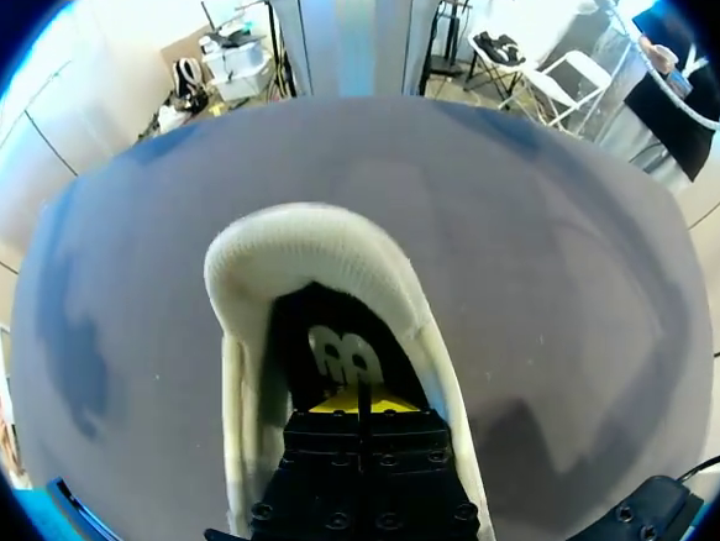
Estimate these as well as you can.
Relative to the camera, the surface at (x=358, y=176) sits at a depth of 20.4 centimetres.
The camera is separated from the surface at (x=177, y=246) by 18.4 centimetres.
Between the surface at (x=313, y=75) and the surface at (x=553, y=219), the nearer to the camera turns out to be the surface at (x=553, y=219).
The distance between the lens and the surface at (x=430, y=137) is 22.4 centimetres.
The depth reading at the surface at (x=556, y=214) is 19.1 centimetres.
